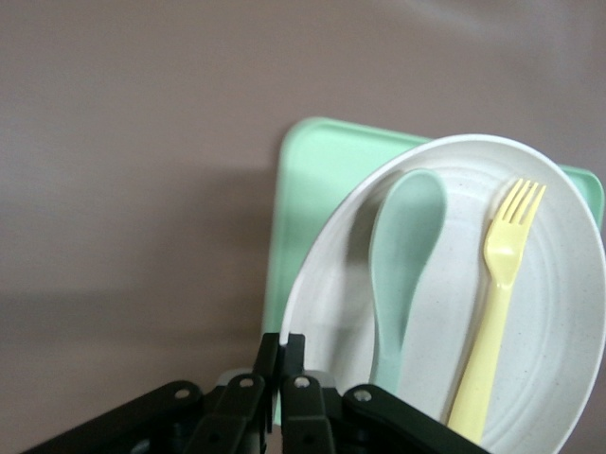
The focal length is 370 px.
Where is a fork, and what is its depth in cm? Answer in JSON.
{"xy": [509, 227], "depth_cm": 19.7}
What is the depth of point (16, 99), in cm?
24.6
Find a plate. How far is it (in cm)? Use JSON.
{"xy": [552, 350], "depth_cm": 21.2}
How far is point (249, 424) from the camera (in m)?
0.099
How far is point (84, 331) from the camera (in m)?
0.269
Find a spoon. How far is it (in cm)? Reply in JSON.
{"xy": [409, 222], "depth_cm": 17.4}
